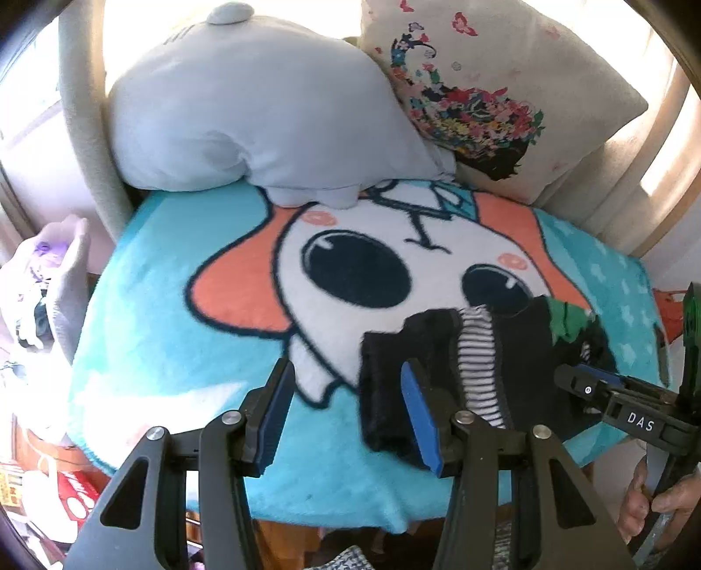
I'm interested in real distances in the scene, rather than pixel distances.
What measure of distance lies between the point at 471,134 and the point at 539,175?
13.1 centimetres

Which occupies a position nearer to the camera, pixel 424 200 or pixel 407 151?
pixel 407 151

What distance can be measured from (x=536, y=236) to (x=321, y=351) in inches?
14.06

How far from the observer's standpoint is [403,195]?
1.036 ft

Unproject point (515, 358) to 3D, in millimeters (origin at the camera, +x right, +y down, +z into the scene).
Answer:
(151, 58, 203)

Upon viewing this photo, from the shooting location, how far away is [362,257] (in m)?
0.261

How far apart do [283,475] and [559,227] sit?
21.24 inches

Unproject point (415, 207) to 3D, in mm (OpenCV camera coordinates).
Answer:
(82, -105, 308)

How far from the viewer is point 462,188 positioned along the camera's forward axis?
13.71 inches

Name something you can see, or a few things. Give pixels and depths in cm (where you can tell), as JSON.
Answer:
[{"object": "red box", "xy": [74, 500]}, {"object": "cartoon blanket", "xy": [175, 307], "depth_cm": 20.0}, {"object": "grey plush pillow", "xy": [262, 109], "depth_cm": 19.3}, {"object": "floral cushion", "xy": [503, 79]}, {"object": "dark folded pants", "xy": [521, 359], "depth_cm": 20.3}]

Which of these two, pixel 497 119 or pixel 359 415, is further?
pixel 497 119

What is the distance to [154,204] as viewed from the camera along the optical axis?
256 millimetres

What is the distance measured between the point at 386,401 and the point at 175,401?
0.522ft

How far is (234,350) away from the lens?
0.194 metres

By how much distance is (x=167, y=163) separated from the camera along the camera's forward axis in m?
0.218

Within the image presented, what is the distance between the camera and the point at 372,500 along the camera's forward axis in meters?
0.154

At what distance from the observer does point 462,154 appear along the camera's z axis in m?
0.291

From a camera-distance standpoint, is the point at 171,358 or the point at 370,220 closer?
the point at 171,358
